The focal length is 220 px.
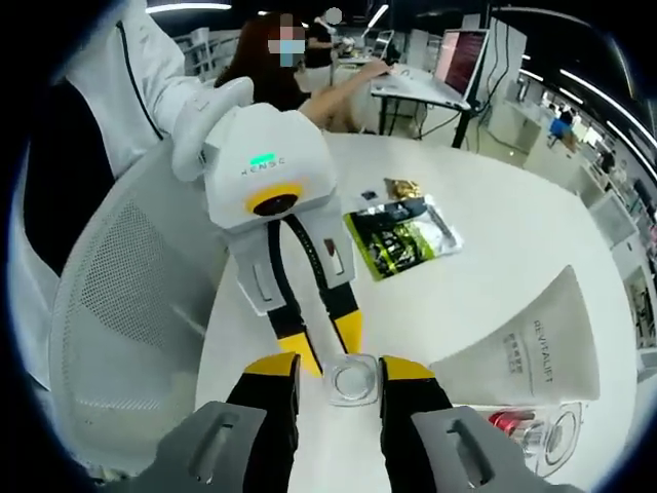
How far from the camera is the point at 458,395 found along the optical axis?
0.117 m

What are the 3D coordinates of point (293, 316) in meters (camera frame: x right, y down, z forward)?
(-0.034, 0.042, 0.145)

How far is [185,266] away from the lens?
259mm

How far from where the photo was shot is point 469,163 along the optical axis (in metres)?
0.450

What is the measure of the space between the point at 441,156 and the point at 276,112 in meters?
0.500

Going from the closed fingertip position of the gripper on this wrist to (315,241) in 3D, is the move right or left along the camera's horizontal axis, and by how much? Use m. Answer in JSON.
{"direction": "left", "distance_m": 0.029}

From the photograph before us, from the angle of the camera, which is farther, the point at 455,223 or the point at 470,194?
the point at 470,194

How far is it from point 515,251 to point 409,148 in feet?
1.114

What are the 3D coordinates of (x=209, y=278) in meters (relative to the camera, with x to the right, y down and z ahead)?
(-0.212, 0.036, 0.302)

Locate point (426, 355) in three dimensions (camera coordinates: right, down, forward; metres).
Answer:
(0.094, 0.110, 0.209)

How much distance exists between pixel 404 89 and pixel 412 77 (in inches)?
10.17

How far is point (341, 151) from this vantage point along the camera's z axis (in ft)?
1.446

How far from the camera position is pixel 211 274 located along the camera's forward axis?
1.000 ft

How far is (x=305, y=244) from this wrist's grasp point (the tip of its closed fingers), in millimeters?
77

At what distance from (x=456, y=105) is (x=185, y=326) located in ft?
2.407

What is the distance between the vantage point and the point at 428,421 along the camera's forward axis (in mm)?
51

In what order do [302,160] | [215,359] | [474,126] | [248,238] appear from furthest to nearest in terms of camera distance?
[474,126] → [215,359] → [248,238] → [302,160]

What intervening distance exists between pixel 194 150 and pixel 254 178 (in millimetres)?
34

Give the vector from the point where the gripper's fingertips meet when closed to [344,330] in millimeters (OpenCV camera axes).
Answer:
(-9, 0, 29)

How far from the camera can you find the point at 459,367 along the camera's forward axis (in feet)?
0.406

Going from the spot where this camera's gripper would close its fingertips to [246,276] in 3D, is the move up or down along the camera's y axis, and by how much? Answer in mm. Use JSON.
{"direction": "up", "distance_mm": 41}

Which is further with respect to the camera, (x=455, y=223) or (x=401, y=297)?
(x=455, y=223)

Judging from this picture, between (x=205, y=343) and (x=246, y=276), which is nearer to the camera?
(x=246, y=276)

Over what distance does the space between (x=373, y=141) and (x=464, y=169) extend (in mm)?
234

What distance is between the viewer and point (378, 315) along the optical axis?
237 mm

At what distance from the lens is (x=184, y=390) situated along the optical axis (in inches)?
8.41

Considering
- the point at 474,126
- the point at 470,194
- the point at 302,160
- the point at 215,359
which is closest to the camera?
the point at 302,160
